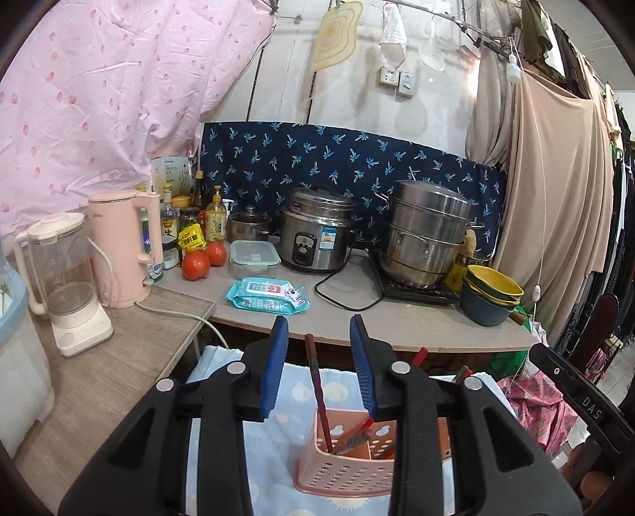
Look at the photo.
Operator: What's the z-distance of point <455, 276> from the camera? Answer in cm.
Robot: Depth: 85.1 centimeters.
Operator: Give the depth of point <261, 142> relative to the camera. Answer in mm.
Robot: Roughly 940 millimeters from the viewpoint.
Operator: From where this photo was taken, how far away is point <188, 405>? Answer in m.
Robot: Close to 0.061 meters.
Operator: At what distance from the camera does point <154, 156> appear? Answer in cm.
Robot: Its depth is about 72.1 centimeters.
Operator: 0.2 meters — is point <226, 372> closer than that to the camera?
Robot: yep
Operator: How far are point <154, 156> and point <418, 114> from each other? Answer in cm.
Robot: Approximately 117.1 centimeters.
